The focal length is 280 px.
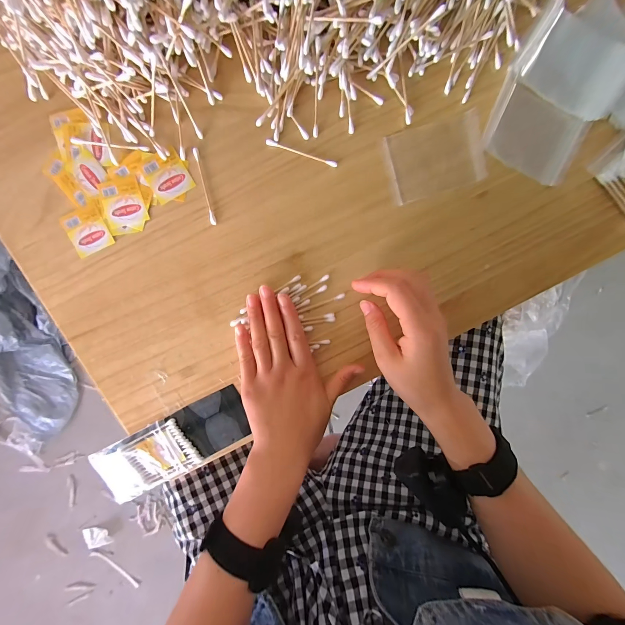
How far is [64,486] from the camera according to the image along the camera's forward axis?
0.841 meters

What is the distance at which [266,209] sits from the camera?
0.891 feet

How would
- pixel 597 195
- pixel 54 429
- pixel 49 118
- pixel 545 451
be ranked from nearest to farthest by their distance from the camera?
pixel 49 118, pixel 597 195, pixel 54 429, pixel 545 451

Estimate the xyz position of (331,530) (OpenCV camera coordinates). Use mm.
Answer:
(19, 229, 288)

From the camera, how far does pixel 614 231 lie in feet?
0.979

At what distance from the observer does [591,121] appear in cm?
27.3

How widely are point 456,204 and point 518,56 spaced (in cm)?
14.4

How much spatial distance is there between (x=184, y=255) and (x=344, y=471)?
0.308 metres

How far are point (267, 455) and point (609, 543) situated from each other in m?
1.565

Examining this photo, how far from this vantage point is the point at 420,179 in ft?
0.910

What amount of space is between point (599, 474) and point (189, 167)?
1.577 m

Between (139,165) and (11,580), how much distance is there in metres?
1.493

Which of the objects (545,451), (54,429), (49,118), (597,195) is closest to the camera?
(49,118)

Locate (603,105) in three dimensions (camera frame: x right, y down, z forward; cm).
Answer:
(28.0, -19.9, 26.5)

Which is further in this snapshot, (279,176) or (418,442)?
(418,442)

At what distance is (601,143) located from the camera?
281mm

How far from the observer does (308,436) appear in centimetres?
25.9

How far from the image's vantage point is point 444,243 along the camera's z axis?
0.290m

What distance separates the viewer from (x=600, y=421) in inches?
38.93

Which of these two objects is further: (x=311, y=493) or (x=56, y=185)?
(x=311, y=493)

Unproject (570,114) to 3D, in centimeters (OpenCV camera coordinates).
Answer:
(25.5, -19.5, 27.2)

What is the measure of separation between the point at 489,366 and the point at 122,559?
1.238 metres

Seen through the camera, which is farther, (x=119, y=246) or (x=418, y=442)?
(x=418, y=442)
